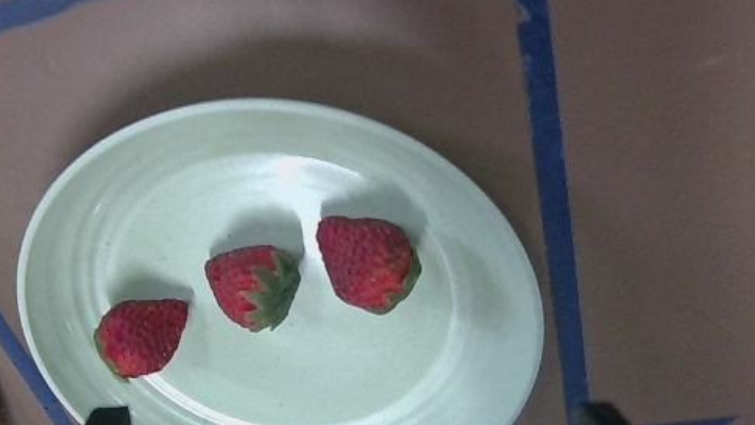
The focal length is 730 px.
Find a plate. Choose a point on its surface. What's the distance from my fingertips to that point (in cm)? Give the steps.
Where the fingertips would meet: at (350, 419), depth ≈ 15.9 cm
Plate: at (345, 408), depth ≈ 31.4 cm
Forward = object depth - fingertip depth = 31.4 - 15.9 = 15.5 cm
Right of the fingertips ≈ 0.9 cm
Down from the fingertips ≈ 3.3 cm
Straight-line distance = sqrt(forward^2 + right^2 + down^2) = sqrt(15.5^2 + 0.9^2 + 3.3^2) = 15.9 cm
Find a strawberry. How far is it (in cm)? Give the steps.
Location: (370, 258)
Edges: (357, 218), (388, 312)
Apparent size = sqrt((388 - 357)^2 + (312 - 218)^2) = 99 px
True size ≈ 3.4 cm
Depth = focal length * true size / apparent size = 730 * 3.4 / 99 = 25.1 cm
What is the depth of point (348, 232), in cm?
25.1
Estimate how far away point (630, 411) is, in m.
0.31
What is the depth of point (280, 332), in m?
0.30
